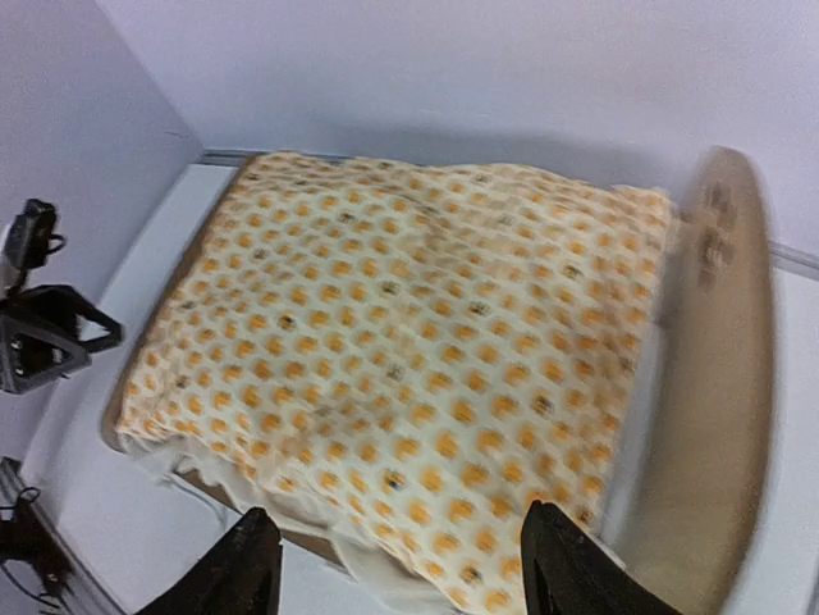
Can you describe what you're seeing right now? A pale cloth with rows of orange-yellow spots is spread over a brown item on a white surface, with black gripper fingers at the bottom edge and part of another dark device at the left.
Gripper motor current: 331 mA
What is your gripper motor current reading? My gripper motor current reads 331 mA.
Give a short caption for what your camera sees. Spotted cloth below a robot gripper
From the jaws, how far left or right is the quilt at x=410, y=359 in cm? right 0.6
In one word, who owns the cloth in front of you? Unknown
